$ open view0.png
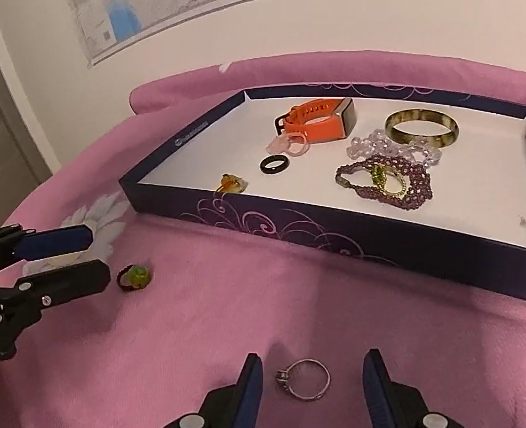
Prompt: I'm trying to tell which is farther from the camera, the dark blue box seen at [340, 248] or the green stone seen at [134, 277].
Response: green stone

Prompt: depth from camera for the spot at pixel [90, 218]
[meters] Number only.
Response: 0.294

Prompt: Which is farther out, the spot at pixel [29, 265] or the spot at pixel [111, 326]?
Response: spot at pixel [29, 265]

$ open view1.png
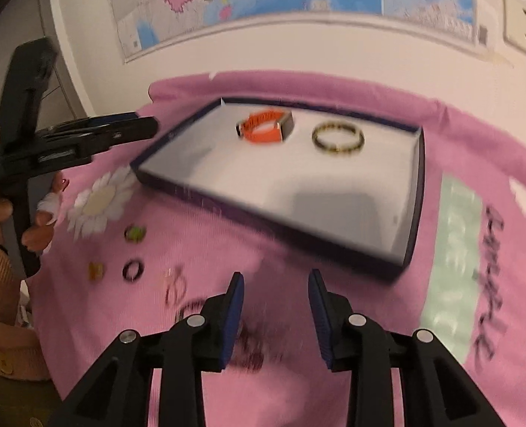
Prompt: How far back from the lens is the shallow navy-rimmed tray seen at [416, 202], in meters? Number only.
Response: 0.150

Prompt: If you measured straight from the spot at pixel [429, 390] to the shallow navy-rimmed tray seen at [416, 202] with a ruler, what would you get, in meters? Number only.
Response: 0.148

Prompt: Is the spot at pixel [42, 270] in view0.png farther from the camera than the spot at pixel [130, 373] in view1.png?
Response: Yes

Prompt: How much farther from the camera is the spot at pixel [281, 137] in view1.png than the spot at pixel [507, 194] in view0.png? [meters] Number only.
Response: 0.088

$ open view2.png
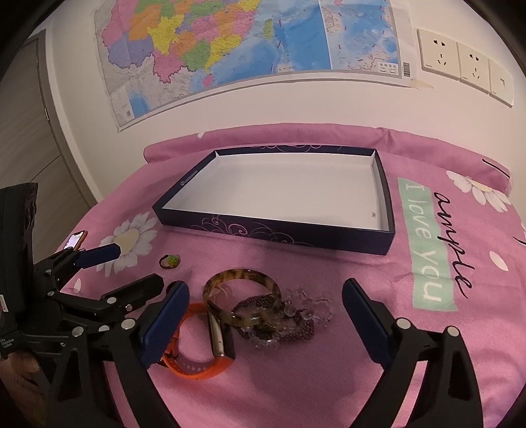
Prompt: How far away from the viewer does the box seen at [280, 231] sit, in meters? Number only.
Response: 0.193

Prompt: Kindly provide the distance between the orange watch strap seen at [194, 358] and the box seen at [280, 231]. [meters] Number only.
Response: 0.140

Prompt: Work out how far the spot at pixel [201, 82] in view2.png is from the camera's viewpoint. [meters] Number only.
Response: 0.373

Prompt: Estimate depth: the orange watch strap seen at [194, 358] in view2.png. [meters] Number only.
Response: 0.130

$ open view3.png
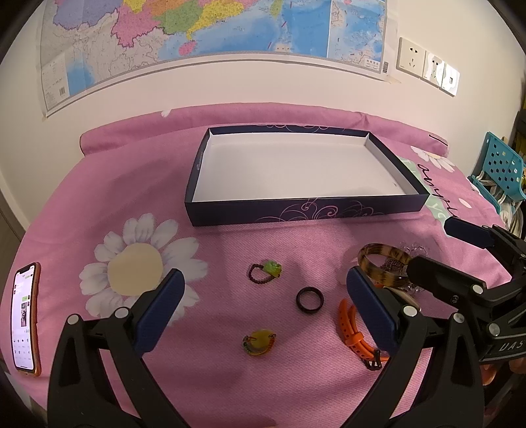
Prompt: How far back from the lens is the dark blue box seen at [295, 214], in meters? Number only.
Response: 0.197

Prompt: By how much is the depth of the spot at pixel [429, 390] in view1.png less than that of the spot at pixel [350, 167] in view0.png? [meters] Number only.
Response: 0.181

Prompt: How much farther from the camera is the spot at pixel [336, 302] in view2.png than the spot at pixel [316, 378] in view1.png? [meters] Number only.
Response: 0.041

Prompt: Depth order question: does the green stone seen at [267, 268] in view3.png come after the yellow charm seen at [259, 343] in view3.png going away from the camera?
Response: Yes

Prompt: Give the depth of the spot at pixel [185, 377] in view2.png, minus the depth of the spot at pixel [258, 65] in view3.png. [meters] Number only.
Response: -0.210

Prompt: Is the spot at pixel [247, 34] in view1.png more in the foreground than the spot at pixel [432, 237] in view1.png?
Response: No

